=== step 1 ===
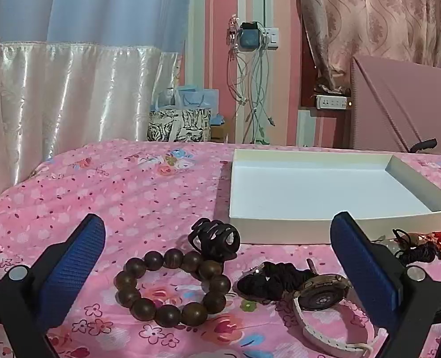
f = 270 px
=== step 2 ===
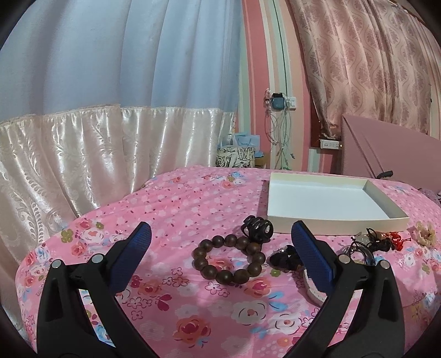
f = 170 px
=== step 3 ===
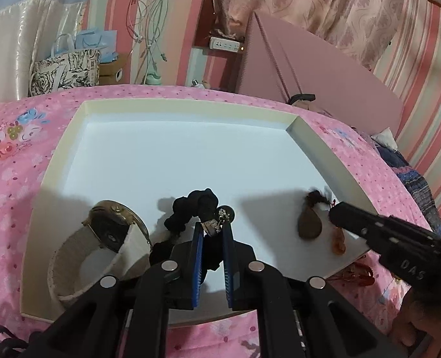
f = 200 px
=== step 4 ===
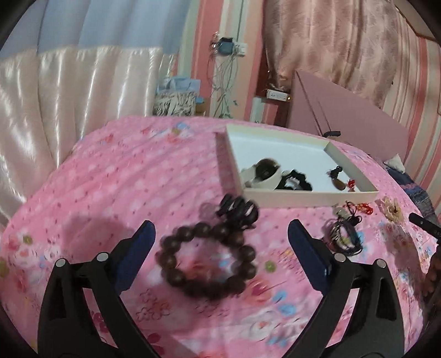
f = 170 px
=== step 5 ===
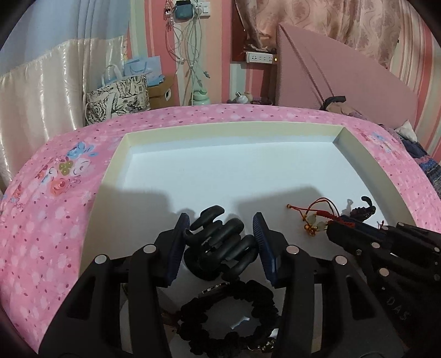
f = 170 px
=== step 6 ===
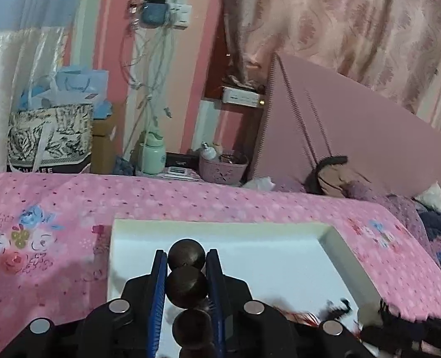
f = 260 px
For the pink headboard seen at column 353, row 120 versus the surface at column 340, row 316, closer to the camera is the surface at column 340, row 316.
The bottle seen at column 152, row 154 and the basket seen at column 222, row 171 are 28.4 cm apart.
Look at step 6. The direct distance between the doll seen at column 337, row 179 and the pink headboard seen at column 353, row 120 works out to 30.6 cm.
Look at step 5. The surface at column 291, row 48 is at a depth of 61.9 cm.
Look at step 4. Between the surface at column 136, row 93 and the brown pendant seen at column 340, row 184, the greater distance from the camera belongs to the surface at column 136, row 93.
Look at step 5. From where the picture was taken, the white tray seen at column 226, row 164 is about 19.4 cm away.
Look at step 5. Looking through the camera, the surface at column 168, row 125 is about 26.1 cm away.
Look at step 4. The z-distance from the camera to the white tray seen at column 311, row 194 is 22.6 cm.
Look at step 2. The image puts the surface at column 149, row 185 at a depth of 47.3 cm.
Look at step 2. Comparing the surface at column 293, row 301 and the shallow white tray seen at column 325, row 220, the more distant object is the shallow white tray seen at column 325, row 220.
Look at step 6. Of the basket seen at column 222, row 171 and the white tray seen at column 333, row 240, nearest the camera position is the white tray.
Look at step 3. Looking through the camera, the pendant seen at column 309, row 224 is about 18.0 cm away.
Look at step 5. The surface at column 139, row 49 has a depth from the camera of 63.7 cm.
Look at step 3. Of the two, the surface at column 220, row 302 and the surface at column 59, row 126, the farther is the surface at column 59, row 126.
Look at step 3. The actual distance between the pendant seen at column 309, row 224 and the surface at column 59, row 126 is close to 32.3 cm.
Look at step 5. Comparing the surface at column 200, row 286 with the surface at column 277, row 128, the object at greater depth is the surface at column 277, row 128.
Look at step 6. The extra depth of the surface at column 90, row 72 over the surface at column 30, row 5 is 45.1 cm.
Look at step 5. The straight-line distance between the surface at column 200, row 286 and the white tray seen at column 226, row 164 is 13.1 cm.
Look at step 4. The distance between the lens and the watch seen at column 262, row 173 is 27.2 cm.
